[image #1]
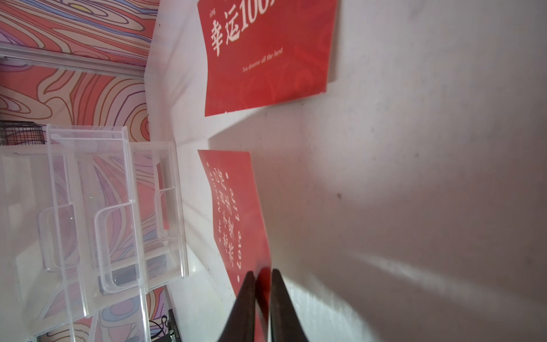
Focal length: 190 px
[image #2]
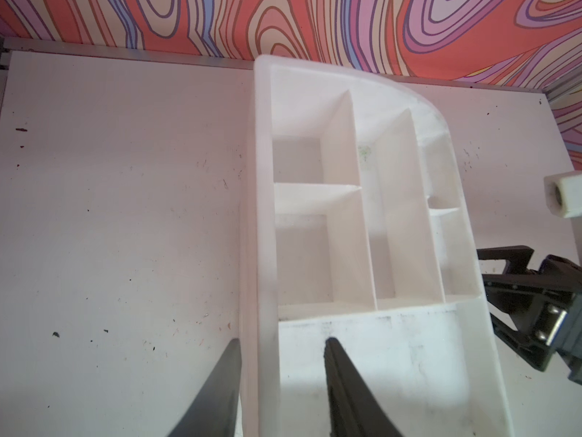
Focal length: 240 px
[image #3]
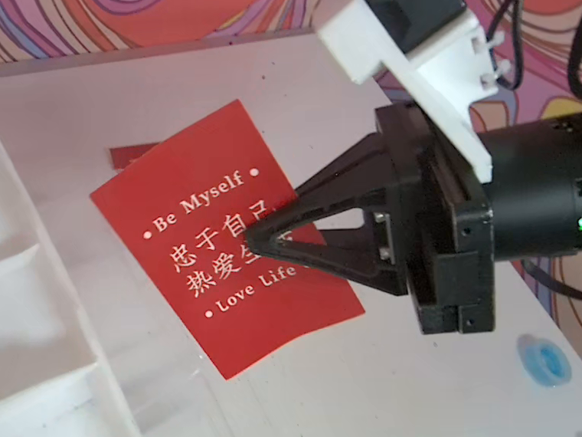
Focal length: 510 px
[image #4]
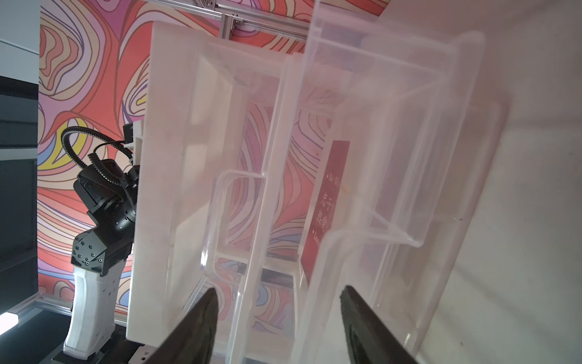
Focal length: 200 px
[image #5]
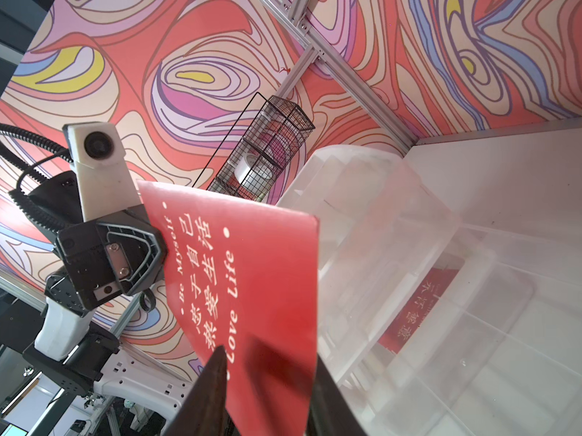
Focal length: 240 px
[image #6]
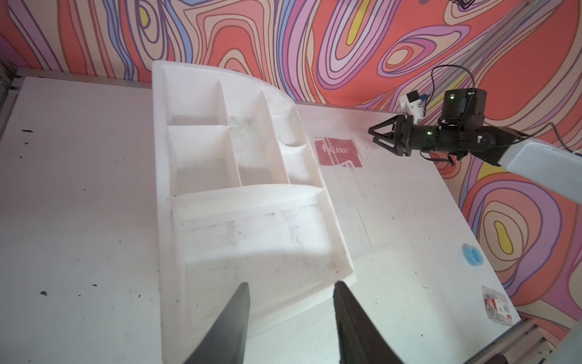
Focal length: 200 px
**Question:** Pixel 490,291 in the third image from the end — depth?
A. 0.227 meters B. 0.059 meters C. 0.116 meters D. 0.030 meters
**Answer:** C.

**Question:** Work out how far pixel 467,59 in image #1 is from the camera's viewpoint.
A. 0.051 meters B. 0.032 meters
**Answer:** A.

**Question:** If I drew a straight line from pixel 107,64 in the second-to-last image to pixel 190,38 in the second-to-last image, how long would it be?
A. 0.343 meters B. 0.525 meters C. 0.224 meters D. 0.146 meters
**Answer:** C.

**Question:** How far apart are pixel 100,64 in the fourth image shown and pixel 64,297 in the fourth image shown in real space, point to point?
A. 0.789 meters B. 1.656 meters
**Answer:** A.

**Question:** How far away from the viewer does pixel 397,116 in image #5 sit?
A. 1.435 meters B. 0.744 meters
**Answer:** B.

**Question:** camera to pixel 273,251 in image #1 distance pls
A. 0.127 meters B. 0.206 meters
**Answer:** A.

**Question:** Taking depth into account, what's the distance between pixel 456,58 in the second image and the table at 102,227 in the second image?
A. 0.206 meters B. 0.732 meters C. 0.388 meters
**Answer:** B.

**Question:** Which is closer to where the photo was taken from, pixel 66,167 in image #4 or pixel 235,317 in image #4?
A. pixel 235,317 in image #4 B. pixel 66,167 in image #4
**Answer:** A.

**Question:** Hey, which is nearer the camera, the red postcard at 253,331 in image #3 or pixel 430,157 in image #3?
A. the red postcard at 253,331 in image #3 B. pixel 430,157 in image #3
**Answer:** B.

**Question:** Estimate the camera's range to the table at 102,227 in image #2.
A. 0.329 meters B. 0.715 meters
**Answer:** A.

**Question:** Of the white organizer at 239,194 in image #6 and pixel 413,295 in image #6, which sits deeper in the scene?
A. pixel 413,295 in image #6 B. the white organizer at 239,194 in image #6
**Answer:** A.

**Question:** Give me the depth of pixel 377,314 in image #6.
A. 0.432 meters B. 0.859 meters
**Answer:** A.

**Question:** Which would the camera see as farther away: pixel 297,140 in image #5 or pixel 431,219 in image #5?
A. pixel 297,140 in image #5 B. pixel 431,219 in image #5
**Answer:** A.

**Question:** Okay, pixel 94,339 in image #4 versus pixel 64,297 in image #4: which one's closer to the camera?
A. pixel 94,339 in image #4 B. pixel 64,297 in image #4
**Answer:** A.

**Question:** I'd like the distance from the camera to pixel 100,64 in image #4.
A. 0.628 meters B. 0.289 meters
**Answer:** A.

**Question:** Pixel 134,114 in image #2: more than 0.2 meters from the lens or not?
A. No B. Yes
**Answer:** B.

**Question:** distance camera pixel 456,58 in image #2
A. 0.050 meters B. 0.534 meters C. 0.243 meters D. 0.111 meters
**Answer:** B.

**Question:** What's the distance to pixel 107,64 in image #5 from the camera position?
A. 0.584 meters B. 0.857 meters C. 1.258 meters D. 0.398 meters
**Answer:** A.

